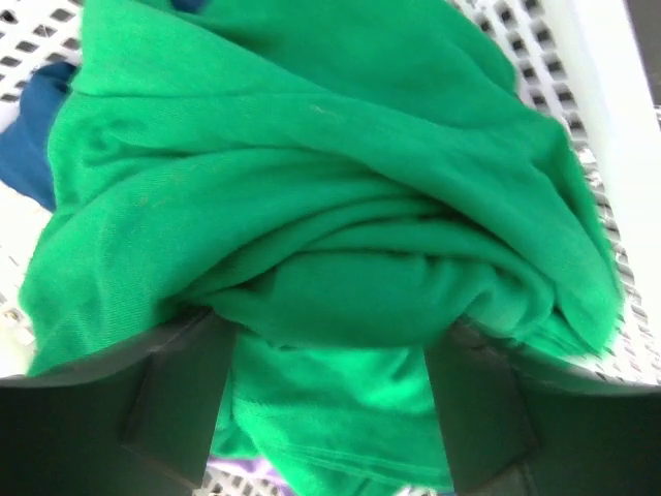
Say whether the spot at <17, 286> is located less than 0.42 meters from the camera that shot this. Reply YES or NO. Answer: YES
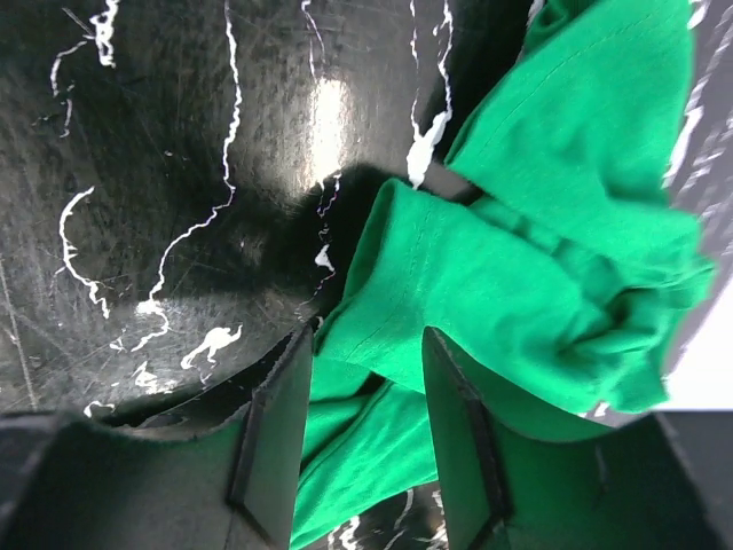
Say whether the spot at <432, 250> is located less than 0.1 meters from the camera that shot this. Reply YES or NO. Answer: NO
